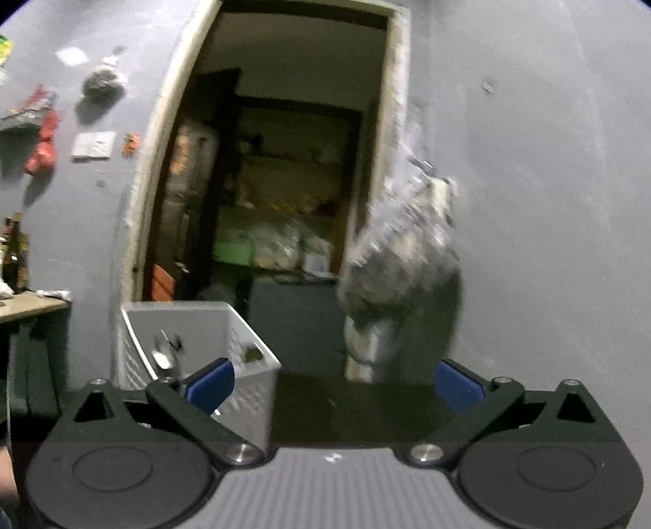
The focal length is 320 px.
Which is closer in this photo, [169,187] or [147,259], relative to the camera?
[147,259]

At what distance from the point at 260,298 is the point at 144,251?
0.49 metres

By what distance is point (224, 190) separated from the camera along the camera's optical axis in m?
1.98

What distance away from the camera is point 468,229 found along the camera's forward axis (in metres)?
0.61

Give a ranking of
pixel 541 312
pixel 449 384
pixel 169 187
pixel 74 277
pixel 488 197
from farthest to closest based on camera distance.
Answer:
pixel 169 187 > pixel 74 277 > pixel 488 197 > pixel 541 312 > pixel 449 384

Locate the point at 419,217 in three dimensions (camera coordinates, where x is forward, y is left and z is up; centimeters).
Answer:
(59.5, -18.4, 9.4)

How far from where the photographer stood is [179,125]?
0.93 metres

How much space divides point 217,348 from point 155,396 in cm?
22.4

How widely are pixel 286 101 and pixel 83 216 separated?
5.338 feet

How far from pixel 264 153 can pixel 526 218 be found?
1895mm

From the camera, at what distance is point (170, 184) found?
154.2 centimetres

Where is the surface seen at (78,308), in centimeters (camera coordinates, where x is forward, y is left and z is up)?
(76.4, 78.1, -12.2)

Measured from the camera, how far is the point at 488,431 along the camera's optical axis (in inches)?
2.38

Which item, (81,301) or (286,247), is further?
(286,247)

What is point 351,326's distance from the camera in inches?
28.69

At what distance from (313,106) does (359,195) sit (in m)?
0.73

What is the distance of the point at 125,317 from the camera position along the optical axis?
0.674 ft

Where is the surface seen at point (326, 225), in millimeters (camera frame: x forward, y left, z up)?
(2077, -9, 256)

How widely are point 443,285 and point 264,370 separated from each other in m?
0.56

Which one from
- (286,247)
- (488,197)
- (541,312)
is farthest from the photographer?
(286,247)

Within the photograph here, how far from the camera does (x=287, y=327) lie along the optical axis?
3.944 ft

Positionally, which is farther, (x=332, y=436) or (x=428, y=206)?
(x=428, y=206)

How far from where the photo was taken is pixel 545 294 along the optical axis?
367 millimetres
